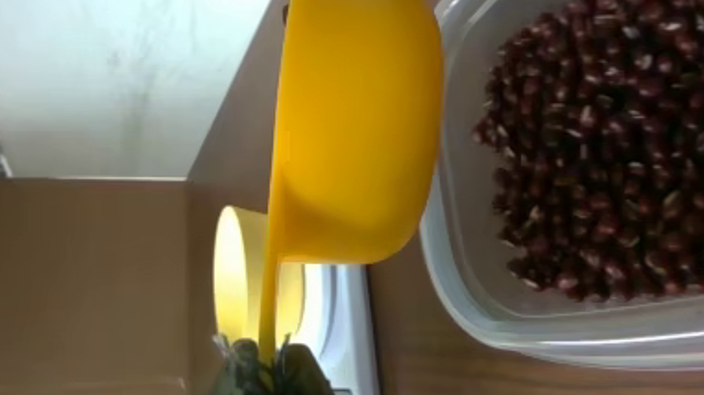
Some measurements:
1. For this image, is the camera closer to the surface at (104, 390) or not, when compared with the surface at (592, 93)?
no
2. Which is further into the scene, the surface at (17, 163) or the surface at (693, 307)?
the surface at (17, 163)
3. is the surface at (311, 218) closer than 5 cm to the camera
no
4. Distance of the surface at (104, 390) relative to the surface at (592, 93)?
113.6 cm
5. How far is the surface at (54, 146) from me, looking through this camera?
103.7 cm
